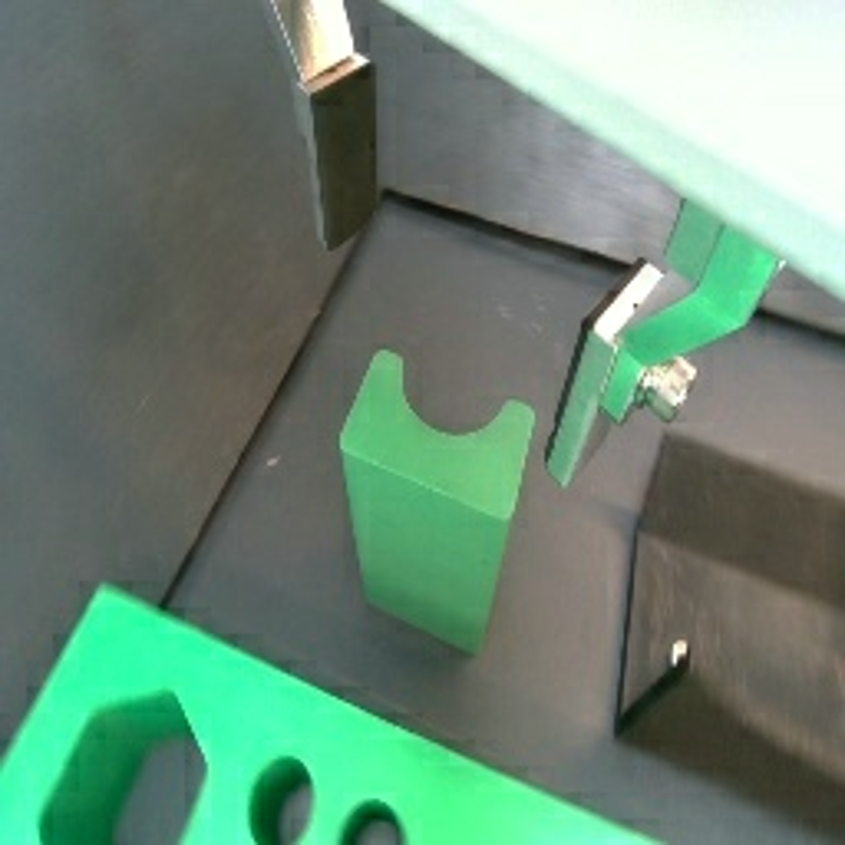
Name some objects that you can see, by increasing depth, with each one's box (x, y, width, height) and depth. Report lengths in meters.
- green block: [340, 350, 195, 304], 0.173 m
- green block: [0, 588, 644, 257], 0.186 m

